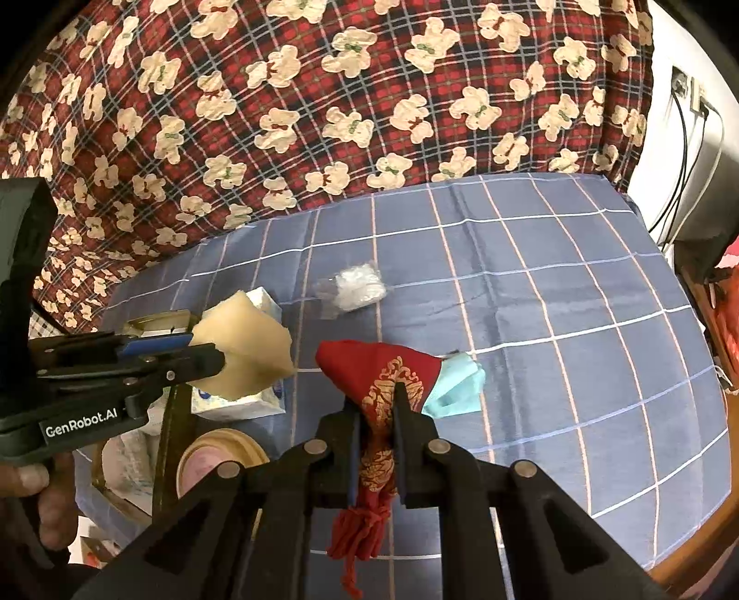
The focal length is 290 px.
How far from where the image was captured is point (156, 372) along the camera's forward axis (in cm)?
10.1

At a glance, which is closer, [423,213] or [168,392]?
[168,392]

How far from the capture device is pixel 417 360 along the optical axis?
12.9cm

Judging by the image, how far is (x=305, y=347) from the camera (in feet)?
0.991

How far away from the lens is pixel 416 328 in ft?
0.940

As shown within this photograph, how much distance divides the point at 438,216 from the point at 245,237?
32.1 cm

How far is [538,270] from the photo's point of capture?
288mm

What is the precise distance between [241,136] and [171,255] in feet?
1.091

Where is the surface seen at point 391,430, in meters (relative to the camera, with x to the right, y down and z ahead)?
(0.007, 0.043, 0.101)

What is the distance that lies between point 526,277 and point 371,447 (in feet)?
0.894

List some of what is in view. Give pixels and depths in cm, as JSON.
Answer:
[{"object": "sponge", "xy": [245, 356], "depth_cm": 15.5}]

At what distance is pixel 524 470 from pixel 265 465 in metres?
0.076

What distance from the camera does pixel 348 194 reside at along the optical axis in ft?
1.445

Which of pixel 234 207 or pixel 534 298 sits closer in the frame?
pixel 534 298

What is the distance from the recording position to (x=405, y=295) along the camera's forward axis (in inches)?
12.22

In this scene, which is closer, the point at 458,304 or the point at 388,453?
the point at 388,453

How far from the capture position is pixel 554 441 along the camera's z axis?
0.194 meters

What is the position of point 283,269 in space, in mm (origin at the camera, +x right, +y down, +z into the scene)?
(-124, -67, 378)
